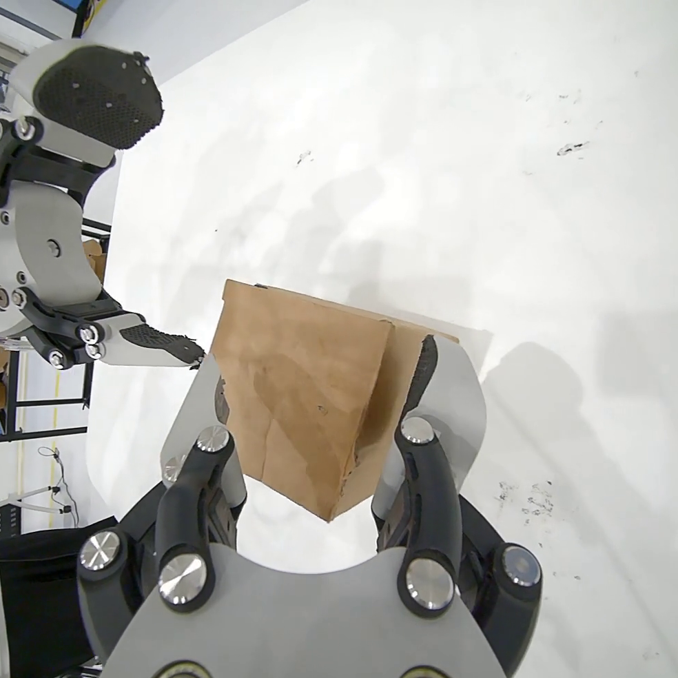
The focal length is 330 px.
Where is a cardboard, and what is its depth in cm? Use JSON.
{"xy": [315, 375], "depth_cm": 13.0}
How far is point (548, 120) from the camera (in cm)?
15.0
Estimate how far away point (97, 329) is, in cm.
14.5
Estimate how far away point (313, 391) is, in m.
0.130
